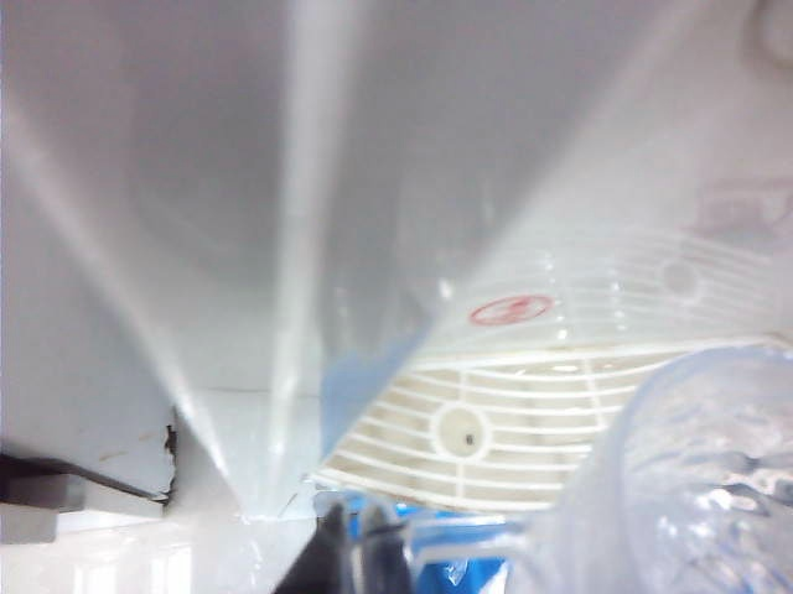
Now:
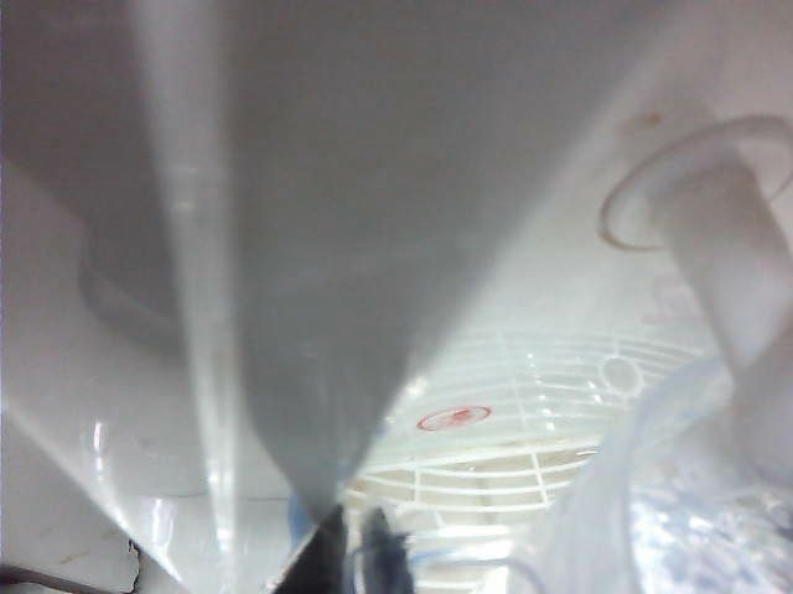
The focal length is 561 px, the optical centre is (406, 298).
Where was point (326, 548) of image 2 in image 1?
on the gripper
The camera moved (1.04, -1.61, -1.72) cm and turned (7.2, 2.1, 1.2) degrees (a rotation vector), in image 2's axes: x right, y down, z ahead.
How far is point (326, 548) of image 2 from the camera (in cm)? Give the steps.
In image 1: it moves with the camera, so can't triangulate
Depth ≈ 8.3 cm
